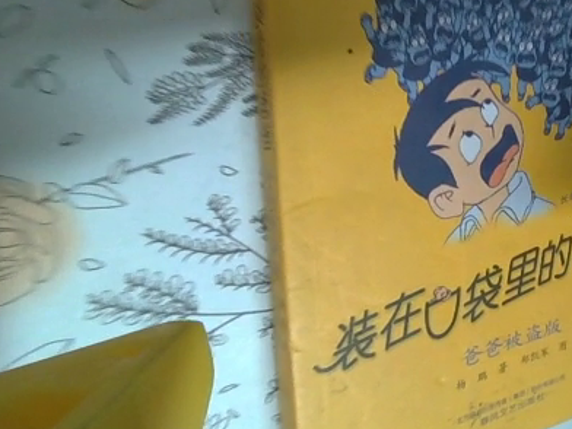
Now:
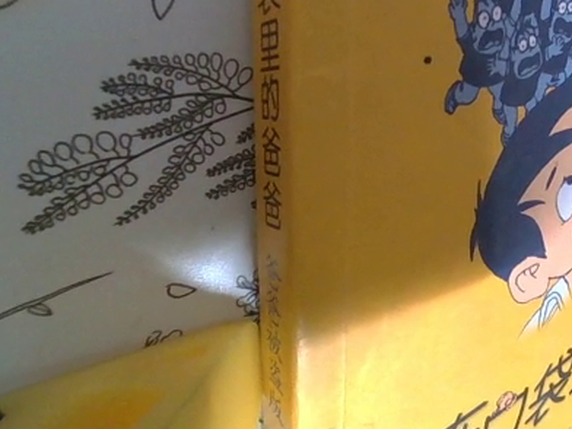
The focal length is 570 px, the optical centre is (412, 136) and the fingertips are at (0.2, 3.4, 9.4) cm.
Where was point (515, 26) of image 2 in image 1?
[408, 32]
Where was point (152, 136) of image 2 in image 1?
[212, 76]
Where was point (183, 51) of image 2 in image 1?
[227, 30]
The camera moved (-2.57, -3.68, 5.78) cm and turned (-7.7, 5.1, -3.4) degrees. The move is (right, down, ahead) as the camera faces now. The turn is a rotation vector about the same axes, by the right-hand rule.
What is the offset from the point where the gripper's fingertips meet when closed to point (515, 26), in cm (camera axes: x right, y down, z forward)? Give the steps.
In image 1: (408, 32)
Lens distortion: small
Corrected for the turn = (408, 32) rotated by (7.7, -5.1, 3.4) degrees = (365, -52)
Parallax in x = 365 − 515 = -150 px
Pixels from centre = 365 − 412 = -47 px
Depth = (focal length × move right − pixels from centre × move ahead) ÷ parallax = (570 × (-2.57) − (-47) × 5.78) ÷ (-150) = (-1464.9 − (-271.66)) ÷ (-150) = -1193.24 ÷ (-150) = 8.0 cm
Right of the camera = (x − centre x) × depth ÷ focal length = (515 − 412) × 8.0 ÷ 570 = 1.4 cm
Down from the camera = (y − centre y) × depth ÷ focal length = (26 − 136) × 8.0 ÷ 570 = -1.5 cm
From the fingertips = (right, down, depth) − fingertips = (1.4, -1.5, 8.0) − (0.2, 3.4, 9.4) = (1.2, -4.9, -1.4) cm
Between the fingers? no
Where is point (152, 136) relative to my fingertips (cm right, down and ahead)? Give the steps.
In image 1: (212, 76)
Lens distortion: small
Corrected for the turn = (212, 76) rotated by (7.7, -5.1, 3.4) degrees = (154, -21)
Parallax in y = -21 − 136 = -157 px
Pixels from centre = -21 − 136 = -157 px
Depth = (focal length × move down − pixels from centre × move ahead) ÷ parallax = (570 × (-3.68) − (-157) × 5.78) ÷ (-157) = (-2097.6 − (-907.46)) ÷ (-157) = -1190.14 ÷ (-157) = 7.6 cm
Right of the camera = (x − centre x) × depth ÷ focal length = (152 − 412) × 7.6 ÷ 570 = -3.5 cm
Down from the camera = (y − centre y) × depth ÷ focal length = (136 − 136) × 7.6 ÷ 570 = 0.0 cm
From the fingertips = (right, down, depth) − fingertips = (-3.5, 0.0, 7.6) − (0.2, 3.4, 9.4) = (-3.7, -3.4, -1.8) cm
Between the fingers? no
